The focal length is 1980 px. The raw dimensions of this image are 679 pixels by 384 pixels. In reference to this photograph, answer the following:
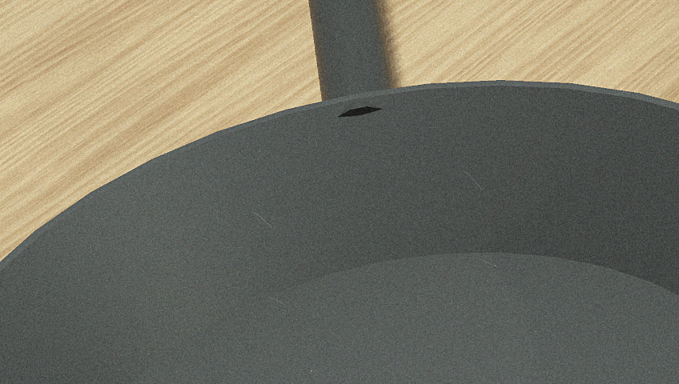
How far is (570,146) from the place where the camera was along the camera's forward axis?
55.4cm

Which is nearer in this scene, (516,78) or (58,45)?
(516,78)

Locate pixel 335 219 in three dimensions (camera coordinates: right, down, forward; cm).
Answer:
(-0.1, 0.8, 57.0)

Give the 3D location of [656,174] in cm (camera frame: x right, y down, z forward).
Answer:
(8.6, -0.5, 53.9)

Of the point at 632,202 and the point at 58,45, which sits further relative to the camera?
the point at 58,45

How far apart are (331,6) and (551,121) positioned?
8.7cm

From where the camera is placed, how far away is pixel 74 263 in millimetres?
541

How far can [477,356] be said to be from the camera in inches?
20.71

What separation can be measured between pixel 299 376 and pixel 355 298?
1.40 inches

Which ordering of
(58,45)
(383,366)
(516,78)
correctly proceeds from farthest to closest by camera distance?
(58,45) > (516,78) > (383,366)

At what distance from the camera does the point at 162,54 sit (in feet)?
2.332

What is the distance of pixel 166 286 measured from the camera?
1.819 feet

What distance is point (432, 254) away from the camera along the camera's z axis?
22.40 inches

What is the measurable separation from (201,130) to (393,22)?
0.282 feet

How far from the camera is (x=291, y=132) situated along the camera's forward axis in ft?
1.865

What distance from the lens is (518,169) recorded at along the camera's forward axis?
0.561m

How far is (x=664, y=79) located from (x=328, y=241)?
0.136m

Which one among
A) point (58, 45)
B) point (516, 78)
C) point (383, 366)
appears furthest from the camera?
point (58, 45)

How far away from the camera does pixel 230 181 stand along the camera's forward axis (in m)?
0.565

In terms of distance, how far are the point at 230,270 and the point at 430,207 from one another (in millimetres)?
60

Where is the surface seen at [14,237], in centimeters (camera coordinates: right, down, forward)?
(-10.2, 1.4, 62.4)

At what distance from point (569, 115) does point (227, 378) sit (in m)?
0.120
